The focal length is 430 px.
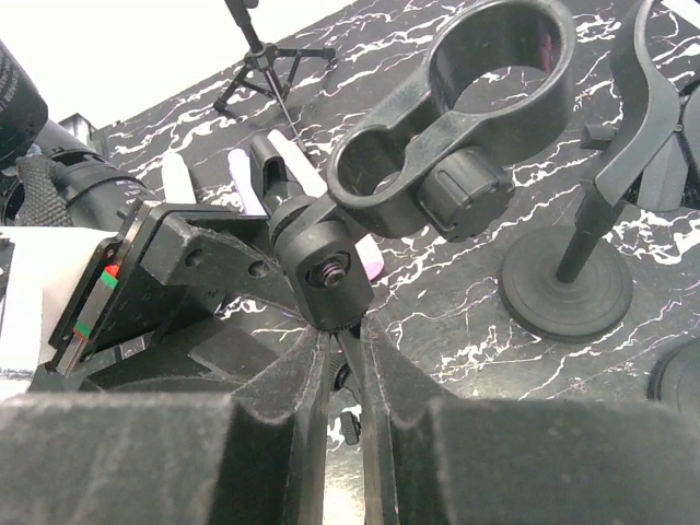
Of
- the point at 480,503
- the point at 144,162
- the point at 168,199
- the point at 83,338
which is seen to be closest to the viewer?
the point at 480,503

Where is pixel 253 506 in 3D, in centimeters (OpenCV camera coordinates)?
(-1.1, 2.7, 4.7)

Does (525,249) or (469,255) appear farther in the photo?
(469,255)

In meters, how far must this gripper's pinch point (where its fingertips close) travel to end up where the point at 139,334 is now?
0.10

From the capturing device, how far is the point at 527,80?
19.44 inches

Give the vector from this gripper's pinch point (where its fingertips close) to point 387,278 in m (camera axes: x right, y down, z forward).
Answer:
(0.039, -0.008, 0.280)

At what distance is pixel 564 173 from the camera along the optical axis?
433mm

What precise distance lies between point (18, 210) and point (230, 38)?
1.900 feet

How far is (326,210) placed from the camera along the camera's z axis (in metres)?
0.12

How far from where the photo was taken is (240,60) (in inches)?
25.02

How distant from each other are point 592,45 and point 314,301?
54.5cm

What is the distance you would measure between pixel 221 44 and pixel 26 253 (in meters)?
0.64

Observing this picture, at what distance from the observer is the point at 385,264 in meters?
0.44

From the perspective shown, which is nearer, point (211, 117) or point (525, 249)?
point (525, 249)

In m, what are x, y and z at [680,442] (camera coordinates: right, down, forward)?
(0.024, 0.013, 0.031)

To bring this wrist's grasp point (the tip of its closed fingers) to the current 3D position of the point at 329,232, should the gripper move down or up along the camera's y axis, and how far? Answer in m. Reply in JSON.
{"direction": "up", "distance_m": 0.029}

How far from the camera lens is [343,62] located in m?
0.58

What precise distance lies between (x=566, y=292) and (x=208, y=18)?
608 millimetres

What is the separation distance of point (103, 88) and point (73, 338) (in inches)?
24.99

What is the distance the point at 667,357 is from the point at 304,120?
1.501 feet

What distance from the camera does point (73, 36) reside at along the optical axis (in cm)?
57.7

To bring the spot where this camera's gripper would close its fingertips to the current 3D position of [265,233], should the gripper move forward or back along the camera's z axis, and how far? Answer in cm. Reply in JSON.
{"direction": "forward", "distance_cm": 6.0}

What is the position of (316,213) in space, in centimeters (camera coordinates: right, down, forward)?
(-0.9, -1.4, 11.6)

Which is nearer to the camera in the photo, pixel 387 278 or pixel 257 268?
pixel 257 268

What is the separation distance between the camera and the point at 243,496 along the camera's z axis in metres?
0.04

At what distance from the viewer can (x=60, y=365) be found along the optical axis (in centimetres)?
16.5

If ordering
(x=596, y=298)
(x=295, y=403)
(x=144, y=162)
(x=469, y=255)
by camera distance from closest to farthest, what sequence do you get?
(x=295, y=403), (x=596, y=298), (x=469, y=255), (x=144, y=162)
